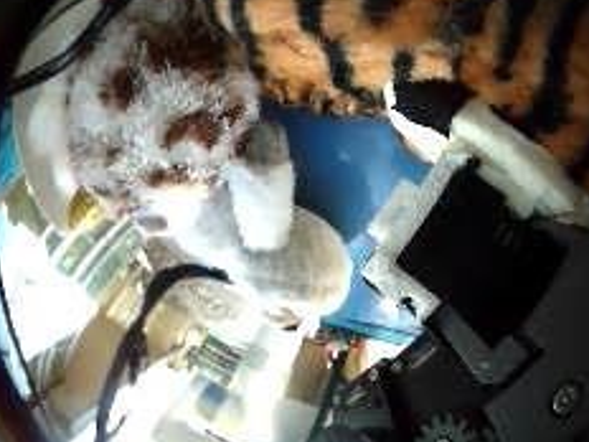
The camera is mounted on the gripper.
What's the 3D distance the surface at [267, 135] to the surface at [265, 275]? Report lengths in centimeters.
That's roughly 6.3 centimeters.
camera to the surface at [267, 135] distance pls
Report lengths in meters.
Roughly 0.070 meters from the viewpoint.
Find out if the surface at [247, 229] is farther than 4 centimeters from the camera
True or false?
True.
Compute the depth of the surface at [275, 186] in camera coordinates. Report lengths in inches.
Estimated at 3.0 inches.
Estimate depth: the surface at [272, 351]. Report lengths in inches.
Looks like 13.0 inches.
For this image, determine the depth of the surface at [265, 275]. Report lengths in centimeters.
I'd say 9.2 centimeters.
